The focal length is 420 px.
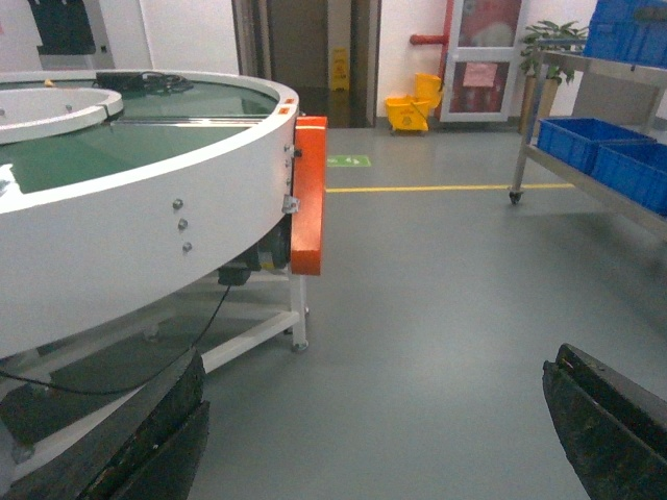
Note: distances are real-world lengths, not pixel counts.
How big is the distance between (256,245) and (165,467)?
1.095m

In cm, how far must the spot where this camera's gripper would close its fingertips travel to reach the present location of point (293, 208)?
105.8

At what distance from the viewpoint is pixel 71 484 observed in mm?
61

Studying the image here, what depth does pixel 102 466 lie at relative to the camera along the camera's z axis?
65 mm

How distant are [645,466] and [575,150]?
2.431m

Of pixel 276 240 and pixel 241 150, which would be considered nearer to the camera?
pixel 241 150

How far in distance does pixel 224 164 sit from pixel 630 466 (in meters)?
0.852

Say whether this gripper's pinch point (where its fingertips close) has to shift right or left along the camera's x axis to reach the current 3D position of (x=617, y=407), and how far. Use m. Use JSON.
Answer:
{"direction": "right", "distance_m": 0.043}

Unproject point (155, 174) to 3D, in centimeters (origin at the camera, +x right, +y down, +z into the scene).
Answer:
(-32.3, -14.9, 72.7)

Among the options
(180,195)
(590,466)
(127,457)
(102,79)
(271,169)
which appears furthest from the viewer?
(102,79)

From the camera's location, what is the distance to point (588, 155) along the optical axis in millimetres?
2046

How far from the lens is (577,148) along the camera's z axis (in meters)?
2.114

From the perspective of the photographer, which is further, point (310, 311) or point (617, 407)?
point (310, 311)

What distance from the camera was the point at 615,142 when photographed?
6.614ft

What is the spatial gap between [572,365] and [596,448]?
1.8 centimetres

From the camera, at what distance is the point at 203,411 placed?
0.116 m

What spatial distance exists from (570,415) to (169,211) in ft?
2.528

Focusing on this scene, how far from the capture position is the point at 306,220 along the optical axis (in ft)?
3.774

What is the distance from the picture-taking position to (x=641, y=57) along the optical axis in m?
1.847

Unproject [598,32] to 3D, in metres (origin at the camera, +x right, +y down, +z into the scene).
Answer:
(1.304, -1.162, 2.121)

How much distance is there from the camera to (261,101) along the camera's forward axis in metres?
1.484

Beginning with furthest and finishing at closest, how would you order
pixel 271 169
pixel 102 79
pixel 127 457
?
1. pixel 102 79
2. pixel 271 169
3. pixel 127 457

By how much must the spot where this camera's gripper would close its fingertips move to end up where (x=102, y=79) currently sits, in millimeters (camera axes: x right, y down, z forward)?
(-981, -759, 1597)

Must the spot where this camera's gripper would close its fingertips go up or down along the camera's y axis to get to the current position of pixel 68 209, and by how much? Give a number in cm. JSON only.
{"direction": "up", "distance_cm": 10.1}

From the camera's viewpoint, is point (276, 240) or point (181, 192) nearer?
point (181, 192)

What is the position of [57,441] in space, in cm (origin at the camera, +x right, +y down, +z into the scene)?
(-69.5, 44.3, 102.3)

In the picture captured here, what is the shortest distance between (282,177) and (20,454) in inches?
35.46
